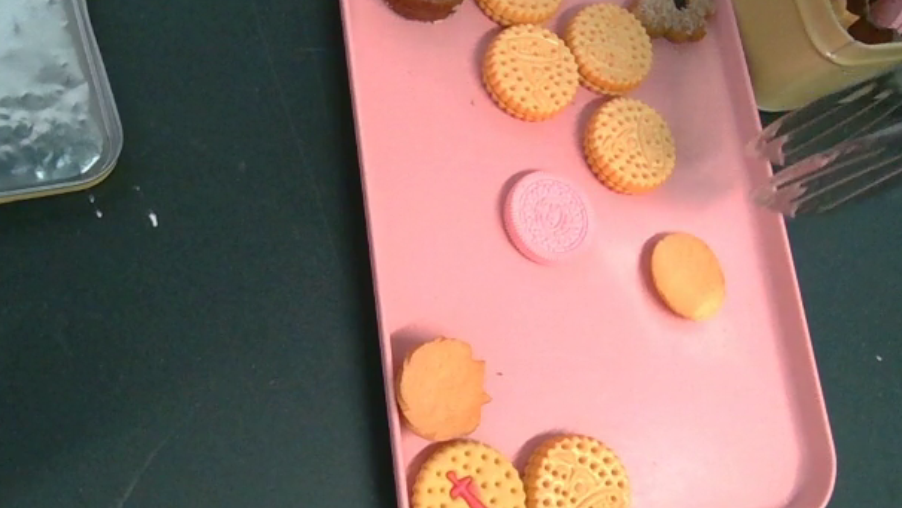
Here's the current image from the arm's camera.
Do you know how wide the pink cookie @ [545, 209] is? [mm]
I'd put it at 41 mm.
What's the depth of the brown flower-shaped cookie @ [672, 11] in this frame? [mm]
Roughly 334 mm from the viewpoint.
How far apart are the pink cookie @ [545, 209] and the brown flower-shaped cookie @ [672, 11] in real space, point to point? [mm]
roughly 140 mm
